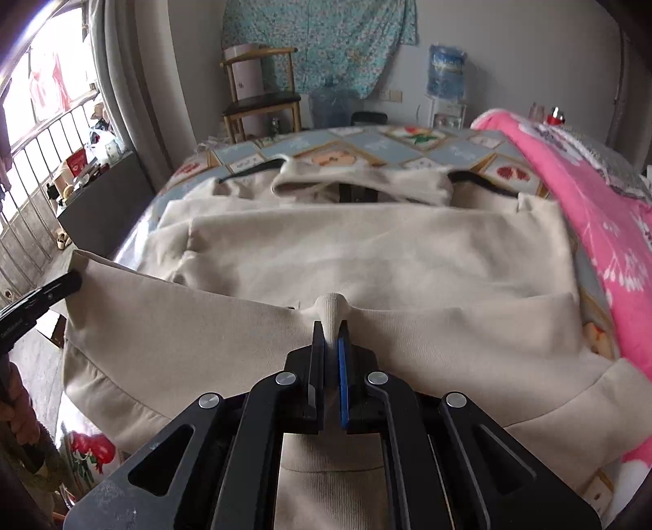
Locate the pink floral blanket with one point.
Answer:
(602, 228)

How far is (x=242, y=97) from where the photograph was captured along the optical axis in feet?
4.251

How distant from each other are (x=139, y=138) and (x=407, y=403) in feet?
5.210

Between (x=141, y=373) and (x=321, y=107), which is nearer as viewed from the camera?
(x=141, y=373)

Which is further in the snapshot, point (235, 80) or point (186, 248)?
point (235, 80)

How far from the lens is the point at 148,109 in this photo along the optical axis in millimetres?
985

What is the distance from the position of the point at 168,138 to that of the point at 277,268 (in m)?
1.676

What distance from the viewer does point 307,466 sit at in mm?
94

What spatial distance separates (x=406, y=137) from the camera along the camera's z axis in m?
0.422

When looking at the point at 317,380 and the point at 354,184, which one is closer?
the point at 317,380

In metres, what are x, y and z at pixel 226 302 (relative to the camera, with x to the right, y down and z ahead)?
(-0.066, 0.022, 0.147)

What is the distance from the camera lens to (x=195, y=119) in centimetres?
117.7

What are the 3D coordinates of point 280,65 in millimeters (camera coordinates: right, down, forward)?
(-367, -1422, 1309)

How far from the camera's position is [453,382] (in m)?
0.118

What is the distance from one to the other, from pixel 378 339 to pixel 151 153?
1573 mm

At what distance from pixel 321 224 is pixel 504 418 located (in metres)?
0.207

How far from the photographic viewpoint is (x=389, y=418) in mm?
60

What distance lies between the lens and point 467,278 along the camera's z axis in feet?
0.566

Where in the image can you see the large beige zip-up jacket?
(366,252)
